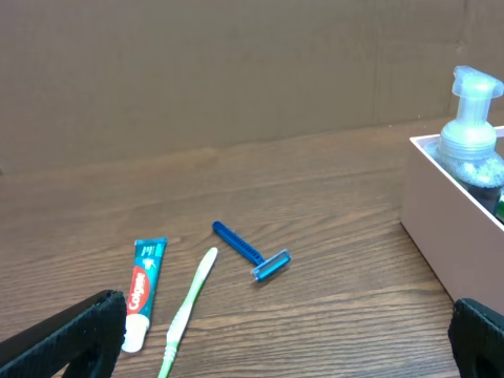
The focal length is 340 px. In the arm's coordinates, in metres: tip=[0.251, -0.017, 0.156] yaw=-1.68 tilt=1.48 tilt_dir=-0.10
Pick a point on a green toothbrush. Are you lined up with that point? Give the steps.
Green toothbrush: at (176, 329)
Going straight down, the gripper lands: below the picture
Error right in the picture ≈ -0.105 m
Error up in the picture ≈ 0.118 m
Picture right, in the arm's axes = (cos(yaw), sin(yaw)) = (cos(-1.68), sin(-1.68)) = (-0.109, -0.994)
Picture up, in the arm's axes = (-sin(yaw), cos(yaw)) = (0.994, -0.109)
Move = error right × picture right + error up × picture up = -0.105 × (-0.109, -0.994) + 0.118 × (0.994, -0.109) = (0.129, 0.092) m
Target = tip + move = (0.251, -0.017) + (0.129, 0.092) = (0.380, 0.075) m
Distance to move = √(0.129² + 0.092²) = 0.158 m
Lined up (within 0.02 m)? 0.158 ≥ 0.02, so no
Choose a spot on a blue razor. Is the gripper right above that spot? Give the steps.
Blue razor: at (270, 266)
Going straight down, the gripper lands: below the picture
Error right in the picture ≈ -0.026 m
Error up in the picture ≈ 0.176 m
Picture right, in the arm's axes = (cos(yaw), sin(yaw)) = (cos(-1.68), sin(-1.68)) = (-0.109, -0.994)
Picture up, in the arm's axes = (-sin(yaw), cos(yaw)) = (0.994, -0.109)
Move = error right × picture right + error up × picture up = -0.026 × (-0.109, -0.994) + 0.176 × (0.994, -0.109) = (0.178, 0.007) m
Target = tip + move = (0.251, -0.017) + (0.178, 0.007) = (0.429, -0.010) m
Distance to move = √(0.178² + 0.007²) = 0.178 m
Lined up (within 0.02 m)? 0.178 ≥ 0.02, so no
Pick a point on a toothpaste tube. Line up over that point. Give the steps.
Toothpaste tube: at (149, 252)
Going straight down, the gripper lands: below the picture
Error right in the picture ≈ -0.157 m
Error up in the picture ≈ 0.208 m
Picture right, in the arm's axes = (cos(yaw), sin(yaw)) = (cos(-1.68), sin(-1.68)) = (-0.109, -0.994)
Picture up, in the arm's axes = (-sin(yaw), cos(yaw)) = (0.994, -0.109)
Move = error right × picture right + error up × picture up = -0.157 × (-0.109, -0.994) + 0.208 × (0.994, -0.109) = (0.224, 0.133) m
Target = tip + move = (0.251, -0.017) + (0.224, 0.133) = (0.475, 0.116) m
Distance to move = √(0.224² + 0.133²) = 0.261 m
Lined up already (within 0.02 m)? 0.261 ≥ 0.02, so no
